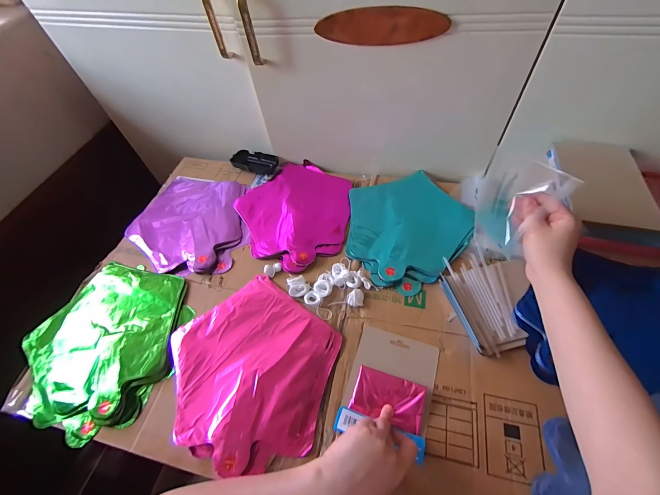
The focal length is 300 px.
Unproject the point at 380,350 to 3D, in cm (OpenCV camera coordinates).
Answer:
(7.6, 15.5, 45.8)

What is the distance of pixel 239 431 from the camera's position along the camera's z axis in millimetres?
399

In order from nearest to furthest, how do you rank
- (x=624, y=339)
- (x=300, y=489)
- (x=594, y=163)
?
(x=300, y=489), (x=624, y=339), (x=594, y=163)

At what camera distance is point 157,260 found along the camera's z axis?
580 millimetres

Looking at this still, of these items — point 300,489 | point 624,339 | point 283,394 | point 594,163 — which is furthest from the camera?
point 594,163

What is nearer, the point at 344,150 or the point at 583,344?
the point at 583,344

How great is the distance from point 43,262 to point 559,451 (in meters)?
1.228

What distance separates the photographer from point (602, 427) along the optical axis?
290 millimetres

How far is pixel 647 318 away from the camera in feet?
1.545

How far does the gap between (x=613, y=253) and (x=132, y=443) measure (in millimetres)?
810

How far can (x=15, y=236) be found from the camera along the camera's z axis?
78.8cm

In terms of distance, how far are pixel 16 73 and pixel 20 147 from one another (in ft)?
0.597

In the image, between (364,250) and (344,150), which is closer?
(364,250)

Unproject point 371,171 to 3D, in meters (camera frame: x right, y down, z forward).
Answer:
(0.098, -0.180, 0.715)

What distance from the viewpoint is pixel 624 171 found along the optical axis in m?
0.487

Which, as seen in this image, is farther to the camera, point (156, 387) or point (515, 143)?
point (515, 143)

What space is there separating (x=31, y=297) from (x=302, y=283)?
88.0cm

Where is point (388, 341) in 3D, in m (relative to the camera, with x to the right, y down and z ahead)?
(0.090, 0.143, 0.465)

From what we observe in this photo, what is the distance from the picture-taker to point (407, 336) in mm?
469

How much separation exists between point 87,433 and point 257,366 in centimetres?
25.5

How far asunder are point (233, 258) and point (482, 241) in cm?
45.7

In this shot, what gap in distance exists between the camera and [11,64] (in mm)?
709

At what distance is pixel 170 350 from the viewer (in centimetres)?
47.7
